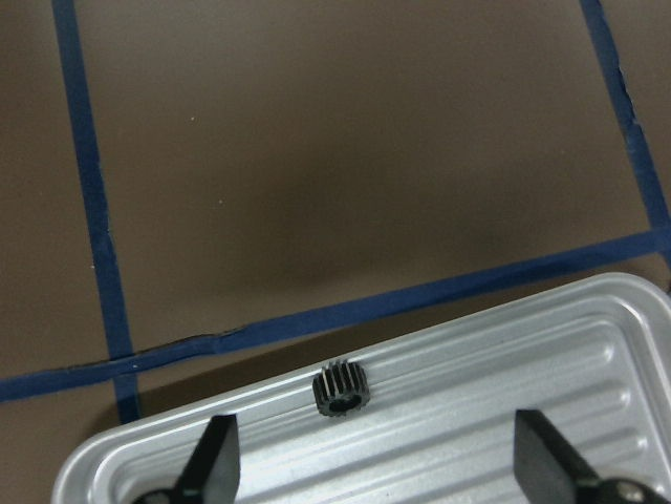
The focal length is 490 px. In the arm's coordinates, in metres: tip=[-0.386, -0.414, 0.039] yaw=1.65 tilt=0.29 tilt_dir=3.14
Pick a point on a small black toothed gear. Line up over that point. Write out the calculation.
Small black toothed gear: at (341, 385)
Where the gripper would land: (365, 411)
Error right in the picture: about -0.009 m
Error up in the picture: about 0.012 m
Picture right, in the arm's axes = (cos(yaw), sin(yaw)) = (cos(1.65), sin(1.65)) = (-0.079, 0.997)
Picture up, in the arm's axes = (-sin(yaw), cos(yaw)) = (-0.997, -0.079)
Move = error right * picture right + error up * picture up = -0.009 * (-0.079, 0.997) + 0.012 * (-0.997, -0.079) = (-0.011, -0.010) m
New position = tip + move = (-0.386, -0.414) + (-0.011, -0.010) = (-0.397, -0.424) m
Distance to move = sqrt((-0.011)^2 + (-0.010)^2) = 0.015 m
Lined up already (within 0.02 m)? 0.015 < 0.02, so yes
